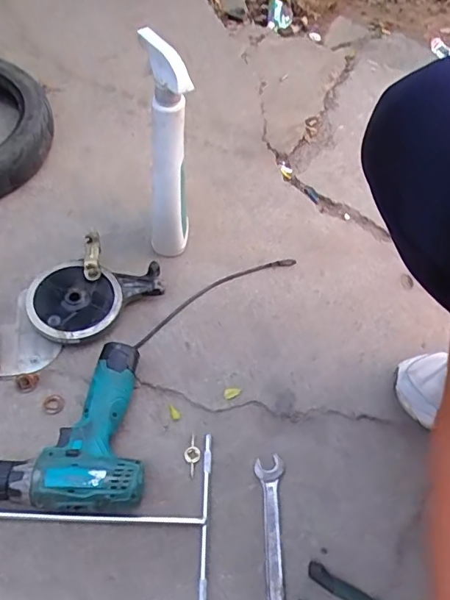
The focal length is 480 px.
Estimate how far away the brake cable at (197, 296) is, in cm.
70.6
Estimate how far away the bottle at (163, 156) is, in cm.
63.4
